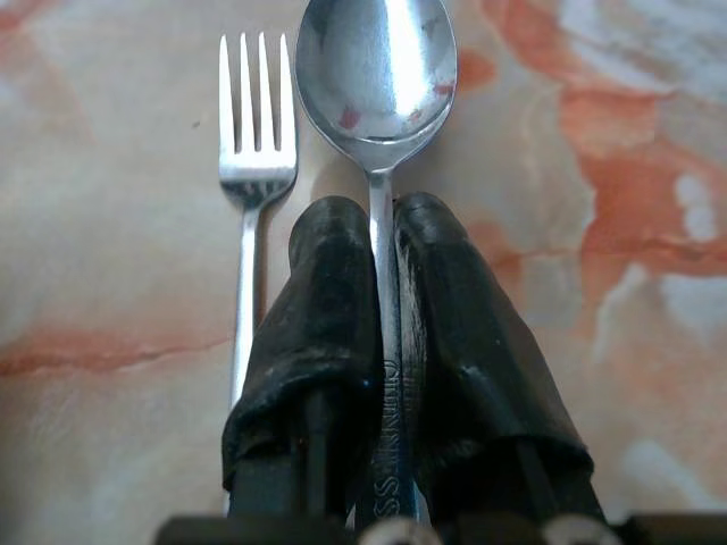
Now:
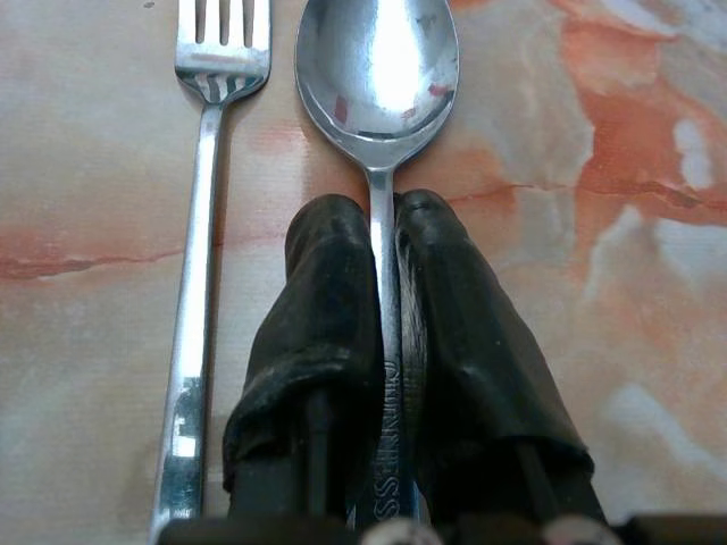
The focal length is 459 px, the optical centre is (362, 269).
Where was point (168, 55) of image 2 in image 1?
[213, 168]
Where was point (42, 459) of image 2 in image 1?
[128, 523]
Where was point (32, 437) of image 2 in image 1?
[120, 505]
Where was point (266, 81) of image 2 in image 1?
[293, 182]
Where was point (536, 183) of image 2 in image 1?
[541, 250]
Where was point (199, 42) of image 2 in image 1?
[237, 152]
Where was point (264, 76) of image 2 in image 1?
[291, 178]
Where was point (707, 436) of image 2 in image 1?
[725, 489]
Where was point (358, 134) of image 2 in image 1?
moved
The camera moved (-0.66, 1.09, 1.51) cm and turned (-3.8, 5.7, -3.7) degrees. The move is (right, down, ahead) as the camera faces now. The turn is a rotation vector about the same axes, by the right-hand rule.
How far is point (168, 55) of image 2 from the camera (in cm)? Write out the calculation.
In image 1: (213, 168)
Lens distortion: small
With the camera's turn undone = (213, 168) rotated by (3.8, -5.7, 3.7) degrees = (166, 119)
Shift in y = 119 - 55 = 64 px
Pixels from centre = 119 - 269 = -150 px
Depth = (focal length * move down - pixels from centre * move ahead) / shift = (459 * 1.09 - (-150) * 1.51) / 64 = (500.31 - (-226.5)) / 64 = 726.81 / 64 = 11.4 cm
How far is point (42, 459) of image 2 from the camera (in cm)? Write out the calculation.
In image 1: (128, 523)
Lens distortion: small
With the camera's turn undone = (128, 523) rotated by (3.8, -5.7, 3.7) degrees = (61, 481)
Shift in y = 481 - 459 = 22 px
Pixels from centre = 481 - 269 = 212 px
Depth = (focal length * move down - pixels from centre * move ahead) / shift = (459 * 1.09 - 212 * 1.51) / 22 = (500.31 - 320.12) / 22 = 180.19 / 22 = 8.2 cm
